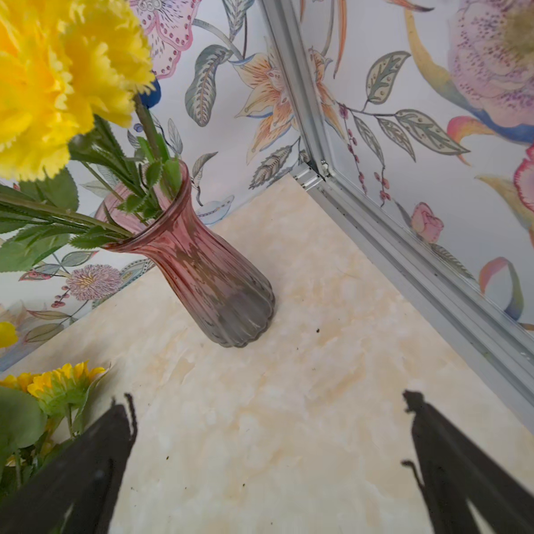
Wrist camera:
The ruffled yellow flower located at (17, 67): which way does the pink vase have to move to get there, right or left?
Answer:
left
Using the ruffled yellow flower as the baseline, is the pink vase farther from the camera or closer to it?
Answer:
farther
Moving the ruffled yellow flower toward the pink vase: up or down, as seen in the picture?
Answer:
down
